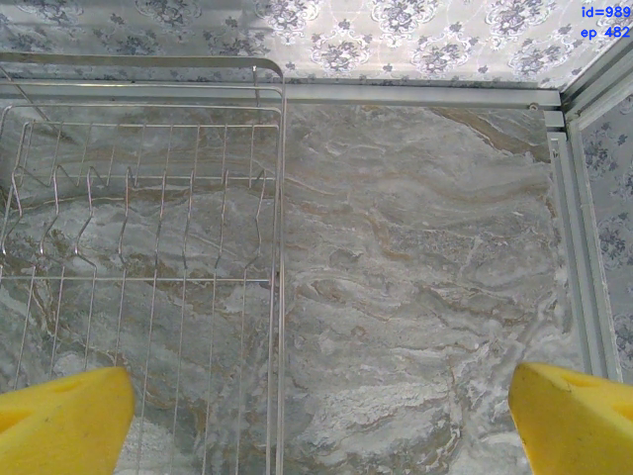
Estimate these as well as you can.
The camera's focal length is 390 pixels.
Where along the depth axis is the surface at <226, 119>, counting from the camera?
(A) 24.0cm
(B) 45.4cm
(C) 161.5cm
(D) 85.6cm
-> B
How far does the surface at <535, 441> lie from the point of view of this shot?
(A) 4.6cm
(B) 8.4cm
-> B
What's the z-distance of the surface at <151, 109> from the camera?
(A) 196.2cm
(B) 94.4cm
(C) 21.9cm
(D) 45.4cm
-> D
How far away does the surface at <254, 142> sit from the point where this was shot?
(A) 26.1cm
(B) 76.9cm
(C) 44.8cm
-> C
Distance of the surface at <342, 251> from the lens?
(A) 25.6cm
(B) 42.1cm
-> B
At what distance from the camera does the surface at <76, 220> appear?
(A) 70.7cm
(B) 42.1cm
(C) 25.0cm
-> B
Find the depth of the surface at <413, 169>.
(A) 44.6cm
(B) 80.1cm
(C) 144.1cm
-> A
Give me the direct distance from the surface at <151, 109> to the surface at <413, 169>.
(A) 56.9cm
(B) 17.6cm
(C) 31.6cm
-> C
